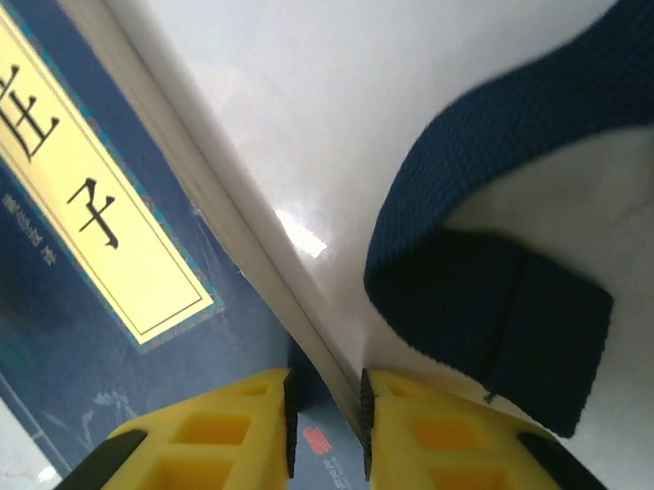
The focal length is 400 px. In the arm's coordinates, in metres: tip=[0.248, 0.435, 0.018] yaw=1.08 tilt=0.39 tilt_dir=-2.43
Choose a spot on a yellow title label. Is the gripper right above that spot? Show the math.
Yellow title label: pixel (92, 225)
Spot straight below the gripper: (330, 388)
Gap right in the image: about -0.063 m
Gap up in the image: about 0.035 m
Image right, in the arm's axes = (cos(yaw), sin(yaw)) = (cos(1.08), sin(1.08)) = (0.471, 0.882)
Image up, in the arm's axes = (-sin(yaw), cos(yaw)) = (-0.882, 0.471)
Move = gap right * image right + gap up * image up = -0.063 * (0.471, 0.882) + 0.035 * (-0.882, 0.471) = (-0.061, -0.039) m
New position = tip + move = (0.248, 0.435) + (-0.061, -0.039) = (0.187, 0.396) m
Length of the move = sqrt((-0.061)^2 + (-0.039)^2) = 0.072 m
Lined up (within 0.02 m)? 0.072 >= 0.02, so no
